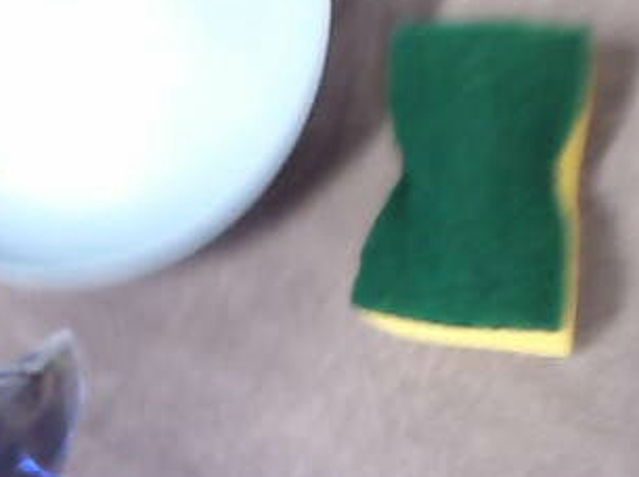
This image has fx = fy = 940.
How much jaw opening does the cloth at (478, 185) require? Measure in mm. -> 58 millimeters
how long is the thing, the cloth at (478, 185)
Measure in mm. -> 104 millimeters
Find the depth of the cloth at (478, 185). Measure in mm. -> 288 millimeters
